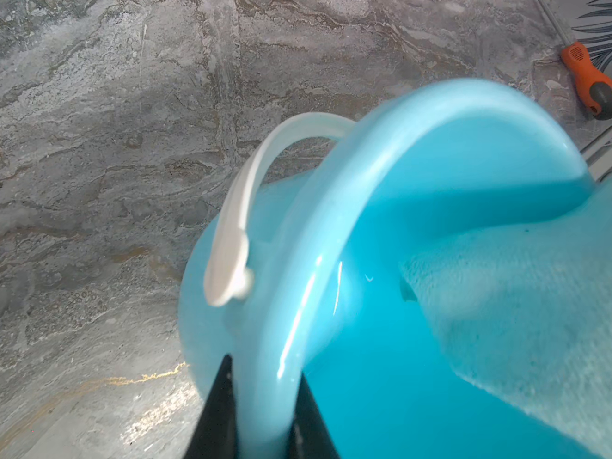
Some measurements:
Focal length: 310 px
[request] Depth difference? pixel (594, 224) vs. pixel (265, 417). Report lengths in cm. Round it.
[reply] Roughly 5 cm
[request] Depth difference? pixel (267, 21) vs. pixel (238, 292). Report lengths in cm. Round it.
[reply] Roughly 19 cm
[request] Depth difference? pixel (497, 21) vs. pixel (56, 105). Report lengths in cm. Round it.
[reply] Roughly 21 cm
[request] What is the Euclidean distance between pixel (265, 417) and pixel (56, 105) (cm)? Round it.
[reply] Roughly 25 cm
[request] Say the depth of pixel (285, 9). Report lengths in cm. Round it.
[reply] Roughly 29 cm
